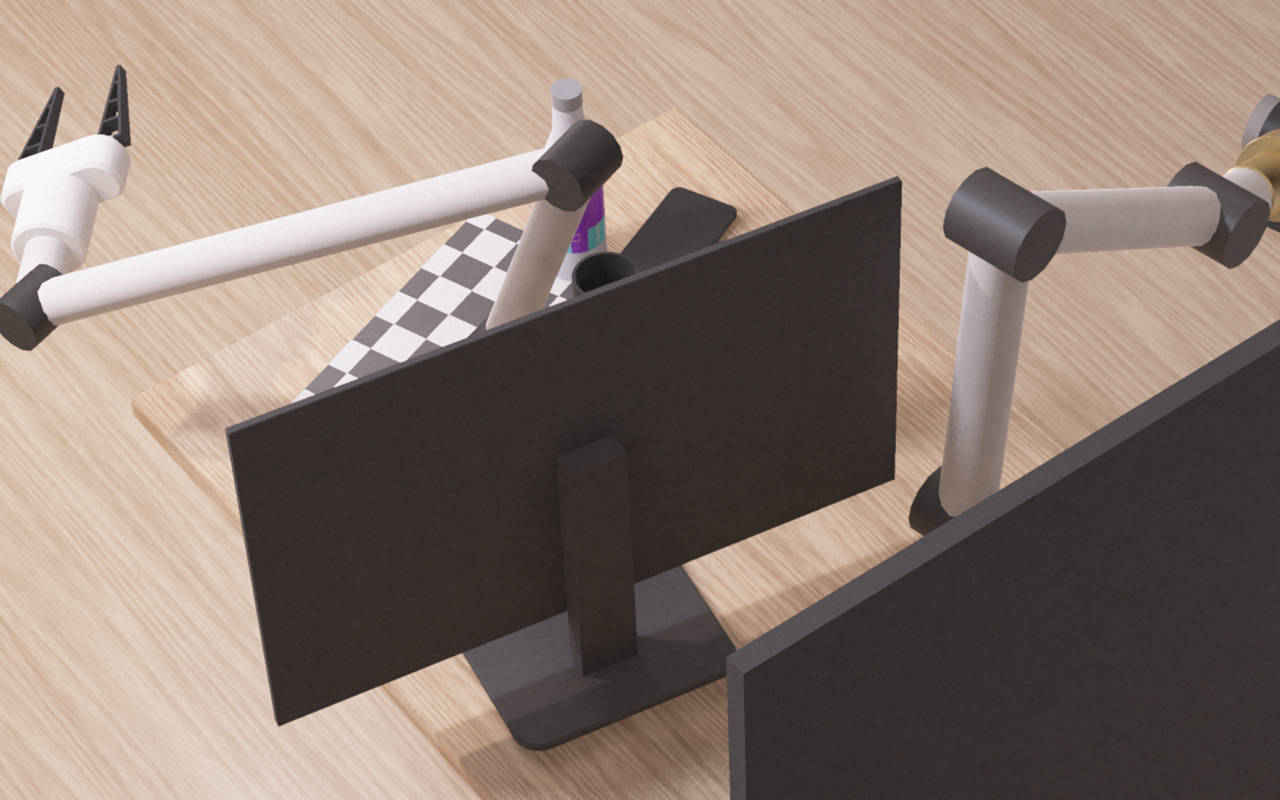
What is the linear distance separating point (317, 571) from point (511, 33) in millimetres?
1970

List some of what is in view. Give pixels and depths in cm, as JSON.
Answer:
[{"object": "monitor", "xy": [575, 477], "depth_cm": 314.3}]

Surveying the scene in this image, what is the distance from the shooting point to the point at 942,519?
331.6 centimetres

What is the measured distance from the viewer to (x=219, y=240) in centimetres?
335.5

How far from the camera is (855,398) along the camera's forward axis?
3.29 meters

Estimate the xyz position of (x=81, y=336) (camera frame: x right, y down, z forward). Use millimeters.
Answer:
(-694, -79, 4617)

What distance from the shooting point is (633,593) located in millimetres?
3287

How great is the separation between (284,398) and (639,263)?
38.0cm

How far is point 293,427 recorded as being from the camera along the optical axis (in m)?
2.98

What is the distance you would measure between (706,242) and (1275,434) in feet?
3.01

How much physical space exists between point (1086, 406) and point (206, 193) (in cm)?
117.0

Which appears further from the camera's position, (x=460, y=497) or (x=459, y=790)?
(x=459, y=790)

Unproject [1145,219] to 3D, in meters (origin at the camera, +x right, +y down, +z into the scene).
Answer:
(0.438, -0.156, 3.219)

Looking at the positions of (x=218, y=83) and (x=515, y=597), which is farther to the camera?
(x=218, y=83)

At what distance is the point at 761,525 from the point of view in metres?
3.35

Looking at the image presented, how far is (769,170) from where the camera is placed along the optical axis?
4.78 metres

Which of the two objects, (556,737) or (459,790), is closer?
(556,737)

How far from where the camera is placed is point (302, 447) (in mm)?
3001
